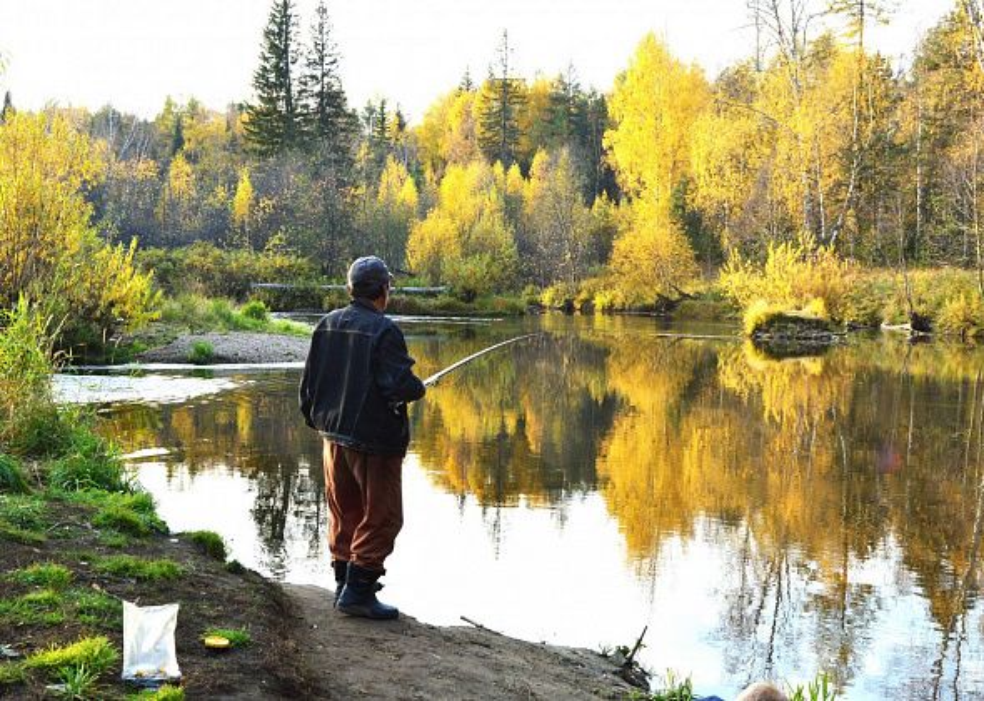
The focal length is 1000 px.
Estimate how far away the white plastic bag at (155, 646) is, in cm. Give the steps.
Edges: (151, 606), (151, 682)
True size: about 30.5 cm
Size in pixels = 682 - 606 = 76 px
Depth = focal length * true size / size in pixels = 1000 * 30.5 / 76 = 401.3 cm
